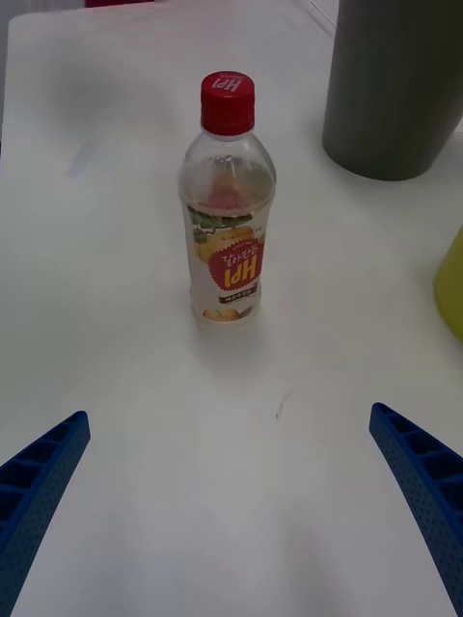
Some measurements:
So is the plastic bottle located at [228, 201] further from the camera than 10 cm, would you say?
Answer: yes
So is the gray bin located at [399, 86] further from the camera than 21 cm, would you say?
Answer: yes
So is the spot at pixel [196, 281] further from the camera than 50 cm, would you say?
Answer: no
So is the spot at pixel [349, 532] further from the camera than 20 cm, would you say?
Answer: yes
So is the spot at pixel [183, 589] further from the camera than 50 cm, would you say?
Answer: no
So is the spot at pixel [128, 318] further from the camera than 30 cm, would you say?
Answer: yes
